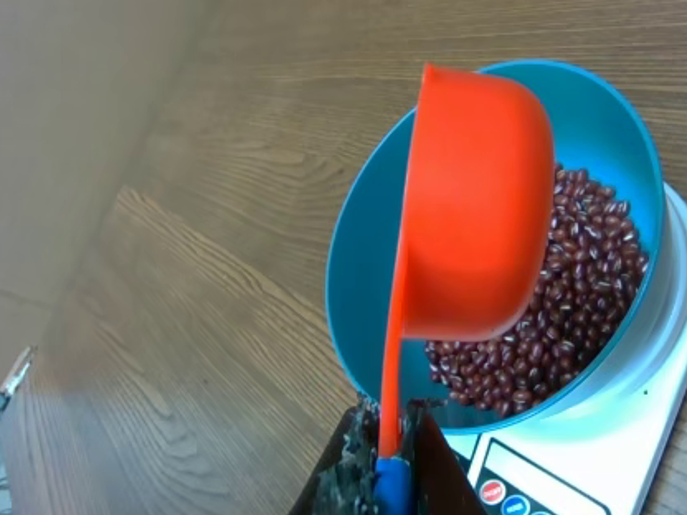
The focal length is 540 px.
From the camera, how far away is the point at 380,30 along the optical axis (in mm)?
524

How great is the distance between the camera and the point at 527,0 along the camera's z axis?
393mm

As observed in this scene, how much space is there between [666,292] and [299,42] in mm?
545

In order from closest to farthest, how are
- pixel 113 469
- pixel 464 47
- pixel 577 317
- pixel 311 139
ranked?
pixel 577 317 < pixel 464 47 < pixel 311 139 < pixel 113 469

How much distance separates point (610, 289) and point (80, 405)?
677 millimetres

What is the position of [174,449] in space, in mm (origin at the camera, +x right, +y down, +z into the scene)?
(-155, 178, 523)

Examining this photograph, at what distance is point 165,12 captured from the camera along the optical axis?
0.885 meters

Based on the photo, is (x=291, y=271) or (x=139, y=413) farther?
(x=139, y=413)

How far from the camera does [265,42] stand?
2.346 feet

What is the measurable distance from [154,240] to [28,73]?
336 millimetres

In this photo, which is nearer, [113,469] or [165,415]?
[165,415]

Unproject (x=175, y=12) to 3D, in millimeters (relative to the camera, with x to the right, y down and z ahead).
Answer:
(-271, -400, 892)

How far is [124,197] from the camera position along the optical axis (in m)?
0.876

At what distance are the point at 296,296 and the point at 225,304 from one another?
0.110 m

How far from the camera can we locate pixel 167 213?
73.4 cm

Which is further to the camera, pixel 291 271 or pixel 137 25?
pixel 137 25

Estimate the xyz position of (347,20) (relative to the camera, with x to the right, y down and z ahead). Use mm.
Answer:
(5, -259, 579)

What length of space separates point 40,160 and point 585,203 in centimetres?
85.5

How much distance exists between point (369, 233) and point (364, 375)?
0.083 meters

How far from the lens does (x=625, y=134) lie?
207 millimetres

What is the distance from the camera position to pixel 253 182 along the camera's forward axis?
59.7 cm

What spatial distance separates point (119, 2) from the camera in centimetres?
84.6

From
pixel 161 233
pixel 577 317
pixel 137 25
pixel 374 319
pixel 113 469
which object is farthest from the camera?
pixel 137 25
